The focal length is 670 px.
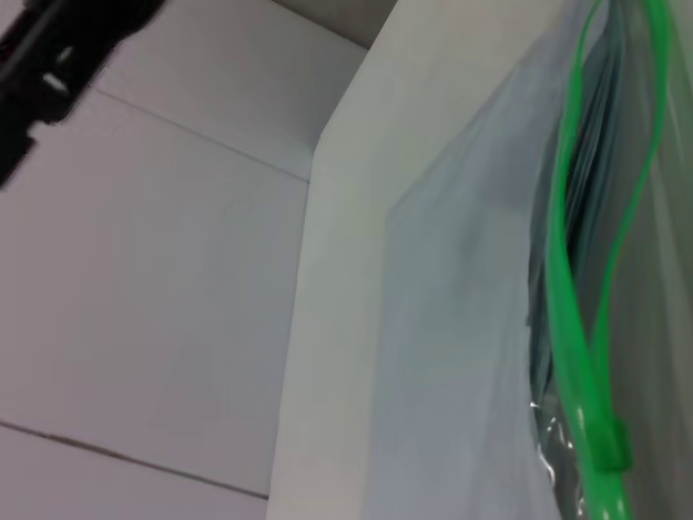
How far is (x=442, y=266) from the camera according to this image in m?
0.39

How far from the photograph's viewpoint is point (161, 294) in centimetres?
59.6

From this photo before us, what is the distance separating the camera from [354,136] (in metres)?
0.70

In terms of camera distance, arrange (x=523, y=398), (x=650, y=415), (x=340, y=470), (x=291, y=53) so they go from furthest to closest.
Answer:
(x=291, y=53), (x=340, y=470), (x=523, y=398), (x=650, y=415)

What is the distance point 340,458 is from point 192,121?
47.5cm

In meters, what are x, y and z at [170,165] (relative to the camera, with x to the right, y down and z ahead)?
(-0.183, -0.098, 0.703)

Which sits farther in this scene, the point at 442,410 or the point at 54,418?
the point at 54,418

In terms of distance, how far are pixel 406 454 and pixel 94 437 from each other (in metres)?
0.26

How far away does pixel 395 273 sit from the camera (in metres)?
0.45

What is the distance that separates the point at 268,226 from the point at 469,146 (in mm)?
348

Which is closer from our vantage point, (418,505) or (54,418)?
(418,505)

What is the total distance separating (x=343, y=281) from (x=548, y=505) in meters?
0.33

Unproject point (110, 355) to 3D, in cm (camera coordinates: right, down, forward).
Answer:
(-18.7, 7.6, 53.6)

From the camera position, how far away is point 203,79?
82.1 centimetres

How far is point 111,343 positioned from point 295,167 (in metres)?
0.35

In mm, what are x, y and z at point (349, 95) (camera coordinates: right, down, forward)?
(4, -196, 810)

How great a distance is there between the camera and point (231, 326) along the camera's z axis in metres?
0.61

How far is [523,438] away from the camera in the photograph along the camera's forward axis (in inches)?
10.27

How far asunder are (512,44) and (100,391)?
38.1cm

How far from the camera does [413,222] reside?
45.6 centimetres

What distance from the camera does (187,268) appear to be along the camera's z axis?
63.0cm

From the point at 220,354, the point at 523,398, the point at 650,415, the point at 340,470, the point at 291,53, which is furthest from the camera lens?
the point at 291,53

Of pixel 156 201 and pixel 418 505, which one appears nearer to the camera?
pixel 418 505
